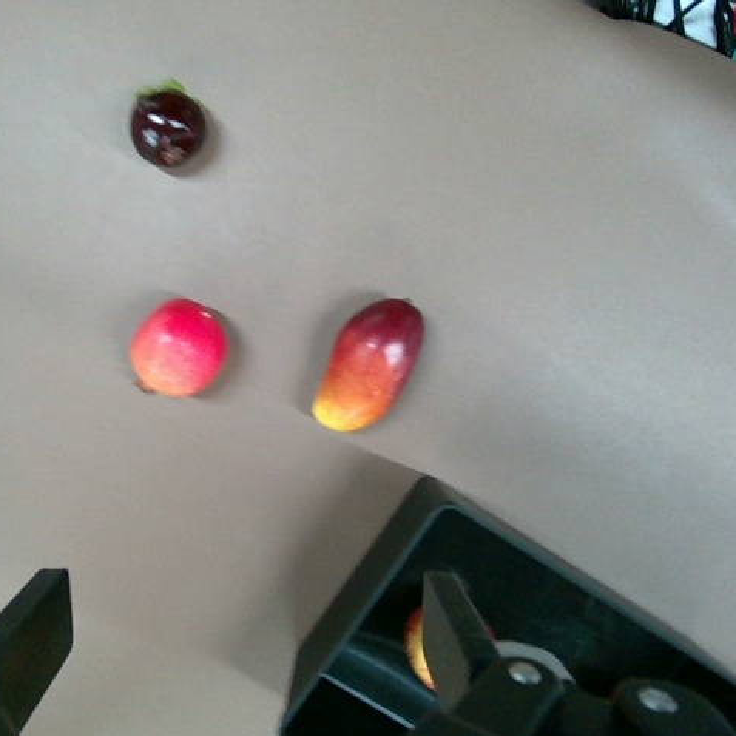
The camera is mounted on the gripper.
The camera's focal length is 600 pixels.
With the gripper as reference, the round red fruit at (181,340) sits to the left.
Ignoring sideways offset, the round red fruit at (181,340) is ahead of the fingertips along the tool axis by 12.0 inches.
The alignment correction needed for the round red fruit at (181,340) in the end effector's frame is 2.8 inches to the left and 2.5 inches up.
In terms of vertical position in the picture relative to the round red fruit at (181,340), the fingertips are further down.
